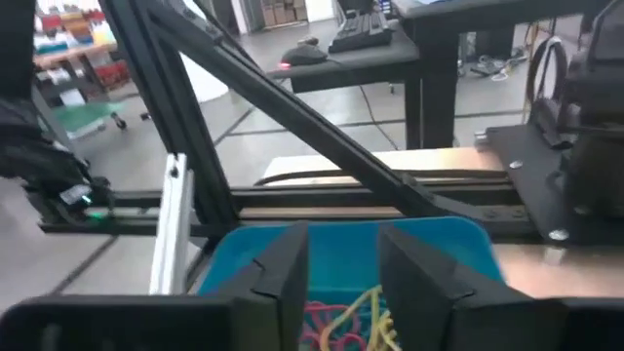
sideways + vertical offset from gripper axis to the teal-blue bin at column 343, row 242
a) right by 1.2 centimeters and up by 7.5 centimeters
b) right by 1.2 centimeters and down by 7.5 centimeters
b)
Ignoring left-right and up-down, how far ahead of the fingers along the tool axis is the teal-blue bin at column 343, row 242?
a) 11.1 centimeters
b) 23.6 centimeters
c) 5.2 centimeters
a)
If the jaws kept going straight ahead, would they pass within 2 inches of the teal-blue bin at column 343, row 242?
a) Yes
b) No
b)
